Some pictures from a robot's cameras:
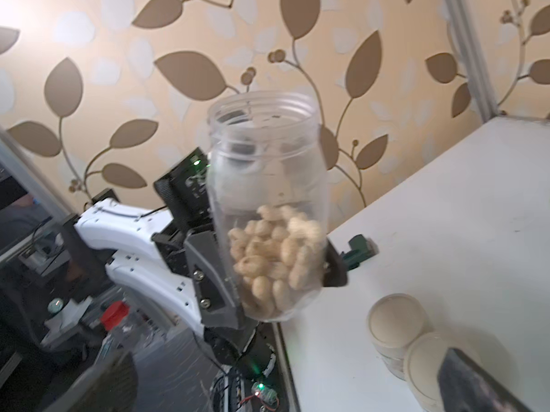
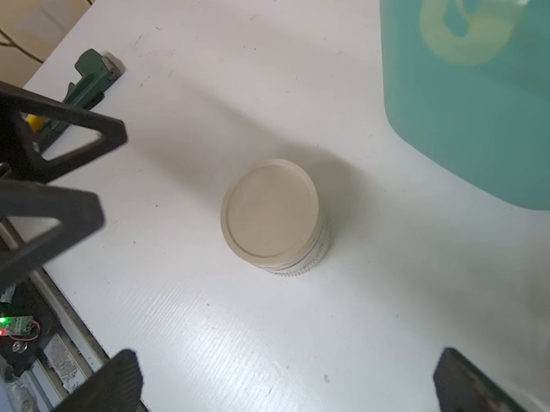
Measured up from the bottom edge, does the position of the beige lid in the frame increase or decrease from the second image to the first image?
decrease
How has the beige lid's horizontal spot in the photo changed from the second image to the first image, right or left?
right
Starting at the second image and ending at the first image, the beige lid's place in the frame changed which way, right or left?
right
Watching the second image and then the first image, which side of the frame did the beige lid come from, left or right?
left
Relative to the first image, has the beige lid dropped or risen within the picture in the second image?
risen
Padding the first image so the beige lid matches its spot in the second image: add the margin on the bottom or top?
bottom
